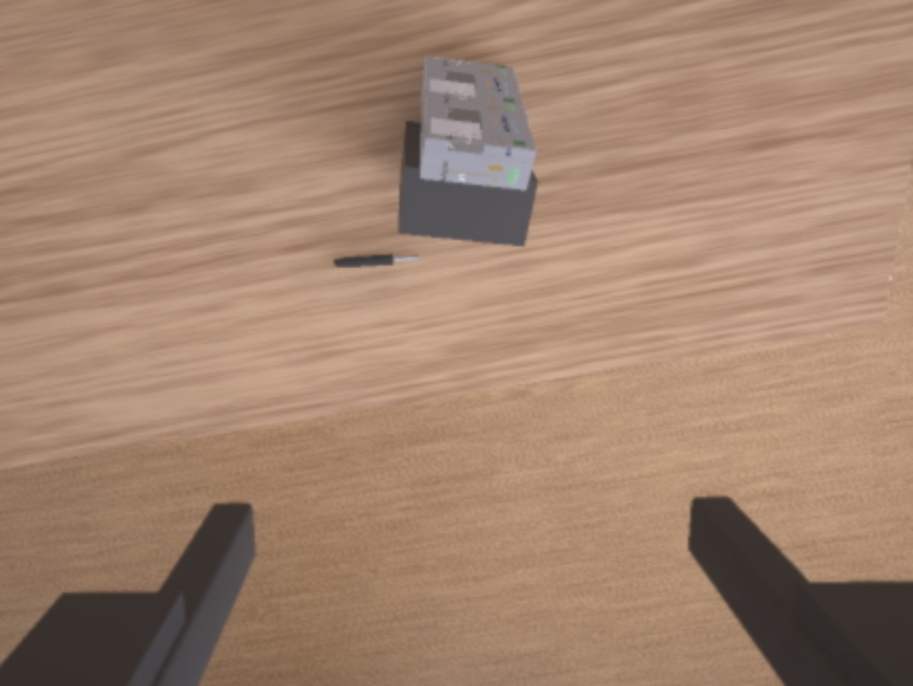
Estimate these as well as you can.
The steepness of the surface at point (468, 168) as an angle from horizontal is 11°.
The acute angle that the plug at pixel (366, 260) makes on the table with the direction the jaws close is 3°.
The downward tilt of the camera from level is 57°.
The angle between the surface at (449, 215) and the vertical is 90°.
